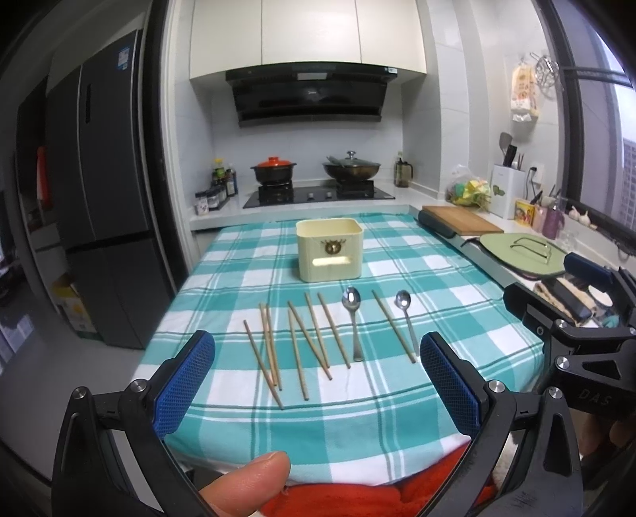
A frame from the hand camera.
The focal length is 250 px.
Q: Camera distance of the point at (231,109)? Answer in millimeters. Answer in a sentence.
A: The distance between the lens and the point at (231,109) is 1278 mm.
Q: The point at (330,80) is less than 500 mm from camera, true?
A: No.
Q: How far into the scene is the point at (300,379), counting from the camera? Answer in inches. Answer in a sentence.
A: Looking through the camera, the point at (300,379) is about 14.0 in away.
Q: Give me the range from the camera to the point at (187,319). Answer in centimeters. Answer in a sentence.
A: In this image, the depth of the point at (187,319) is roughly 49.0 cm.
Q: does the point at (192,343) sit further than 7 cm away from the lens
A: Yes.
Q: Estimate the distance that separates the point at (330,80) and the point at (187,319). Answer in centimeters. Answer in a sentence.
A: The Euclidean distance from the point at (330,80) to the point at (187,319) measures 133.7 cm.
